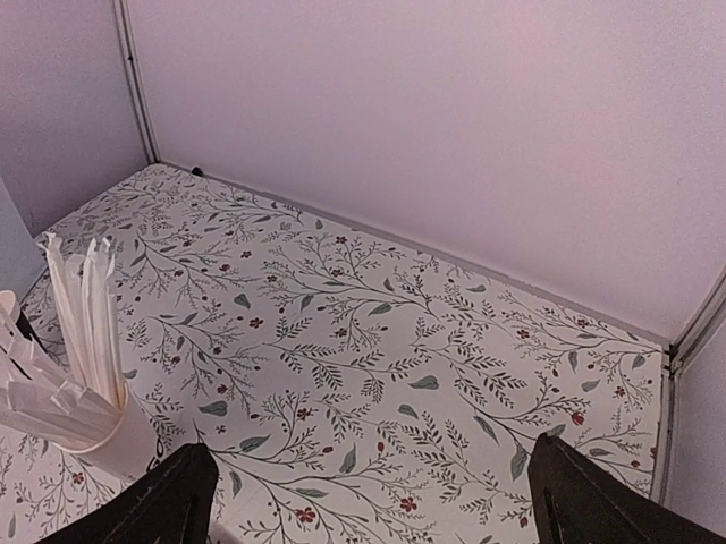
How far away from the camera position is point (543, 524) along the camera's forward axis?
0.258ft

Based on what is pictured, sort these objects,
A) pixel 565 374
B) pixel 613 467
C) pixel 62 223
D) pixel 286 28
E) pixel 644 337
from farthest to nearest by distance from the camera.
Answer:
pixel 62 223, pixel 286 28, pixel 644 337, pixel 565 374, pixel 613 467

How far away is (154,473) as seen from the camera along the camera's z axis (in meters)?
0.07

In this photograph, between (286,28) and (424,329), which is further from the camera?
(286,28)

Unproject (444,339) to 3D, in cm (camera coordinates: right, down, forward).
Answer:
(9.2, 8.2, 44.1)

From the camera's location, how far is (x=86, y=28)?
1.950 ft

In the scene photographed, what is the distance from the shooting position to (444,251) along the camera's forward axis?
1.920ft

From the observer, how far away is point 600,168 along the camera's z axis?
1.256 feet

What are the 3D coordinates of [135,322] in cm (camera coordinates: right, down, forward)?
(-31.2, 7.2, 46.0)

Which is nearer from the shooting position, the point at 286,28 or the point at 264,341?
the point at 264,341

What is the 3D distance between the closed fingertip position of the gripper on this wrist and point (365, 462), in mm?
269

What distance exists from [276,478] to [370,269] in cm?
30.8

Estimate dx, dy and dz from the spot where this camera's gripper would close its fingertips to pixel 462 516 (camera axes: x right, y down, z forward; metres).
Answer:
(0.084, 0.165, 0.192)

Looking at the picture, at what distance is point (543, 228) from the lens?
0.47 meters

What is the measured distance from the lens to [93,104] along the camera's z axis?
0.70 meters

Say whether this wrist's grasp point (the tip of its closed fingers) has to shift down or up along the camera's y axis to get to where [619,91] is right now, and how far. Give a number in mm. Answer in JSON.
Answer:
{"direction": "up", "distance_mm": 243}

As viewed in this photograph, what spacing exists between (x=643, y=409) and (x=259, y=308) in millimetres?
489

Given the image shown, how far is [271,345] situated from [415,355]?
16.6cm

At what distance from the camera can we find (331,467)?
326mm

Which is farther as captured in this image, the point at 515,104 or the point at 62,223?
the point at 62,223

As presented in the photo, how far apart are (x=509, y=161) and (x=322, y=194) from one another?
0.33 meters

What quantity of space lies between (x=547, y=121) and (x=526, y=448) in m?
0.35

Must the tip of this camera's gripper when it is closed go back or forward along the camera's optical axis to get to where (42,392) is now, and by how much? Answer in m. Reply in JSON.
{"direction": "forward", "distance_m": 0.055}

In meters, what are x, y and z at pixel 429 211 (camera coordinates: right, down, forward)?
(0.094, -0.085, 0.559)

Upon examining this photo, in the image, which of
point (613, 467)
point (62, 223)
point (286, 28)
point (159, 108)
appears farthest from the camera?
point (159, 108)

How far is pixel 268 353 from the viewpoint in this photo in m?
0.43

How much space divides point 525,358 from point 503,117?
286mm
